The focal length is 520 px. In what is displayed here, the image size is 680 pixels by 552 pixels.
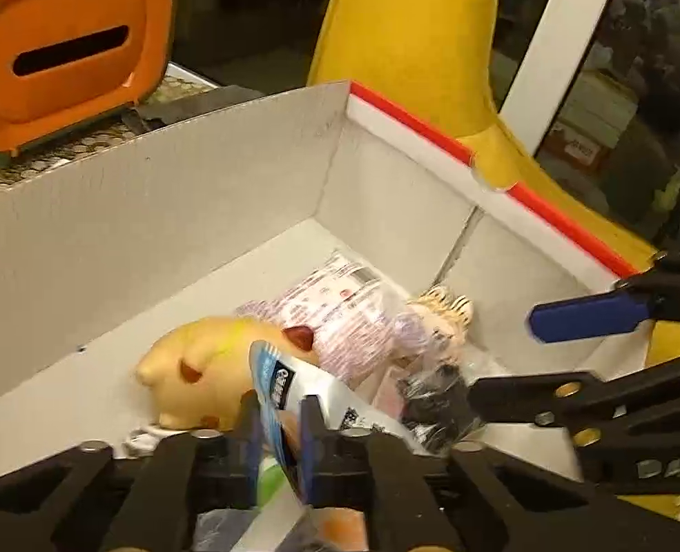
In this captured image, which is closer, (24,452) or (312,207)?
(24,452)

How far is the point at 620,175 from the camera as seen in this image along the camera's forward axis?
1368 millimetres

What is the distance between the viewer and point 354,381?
234 mm

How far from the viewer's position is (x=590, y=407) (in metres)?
0.140

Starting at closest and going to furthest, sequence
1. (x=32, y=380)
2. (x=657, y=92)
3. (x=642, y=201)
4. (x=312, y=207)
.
1. (x=32, y=380)
2. (x=312, y=207)
3. (x=657, y=92)
4. (x=642, y=201)

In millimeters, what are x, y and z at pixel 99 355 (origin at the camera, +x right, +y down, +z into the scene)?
(-120, 40, 237)

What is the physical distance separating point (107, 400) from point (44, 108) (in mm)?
222

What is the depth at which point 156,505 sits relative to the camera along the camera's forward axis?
0.068 meters

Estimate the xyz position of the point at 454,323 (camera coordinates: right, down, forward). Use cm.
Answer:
(6.4, 2.6, 28.3)

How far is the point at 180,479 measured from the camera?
0.077 meters

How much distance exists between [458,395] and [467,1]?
350 millimetres

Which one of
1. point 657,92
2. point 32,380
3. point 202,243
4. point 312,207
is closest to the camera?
point 32,380

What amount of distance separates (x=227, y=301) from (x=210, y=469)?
0.203 metres

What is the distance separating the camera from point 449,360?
27.1cm

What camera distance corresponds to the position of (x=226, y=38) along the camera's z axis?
174.6cm

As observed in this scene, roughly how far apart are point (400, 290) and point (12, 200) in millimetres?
241

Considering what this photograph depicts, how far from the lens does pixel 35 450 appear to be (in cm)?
19.2

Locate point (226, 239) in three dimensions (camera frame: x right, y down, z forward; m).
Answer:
(-0.065, -0.021, 0.290)

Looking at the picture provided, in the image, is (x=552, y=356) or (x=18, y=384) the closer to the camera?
(x=18, y=384)

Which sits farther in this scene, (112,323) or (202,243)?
(202,243)

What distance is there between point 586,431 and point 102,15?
373 millimetres

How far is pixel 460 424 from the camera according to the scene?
239 mm

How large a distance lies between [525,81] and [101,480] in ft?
3.146
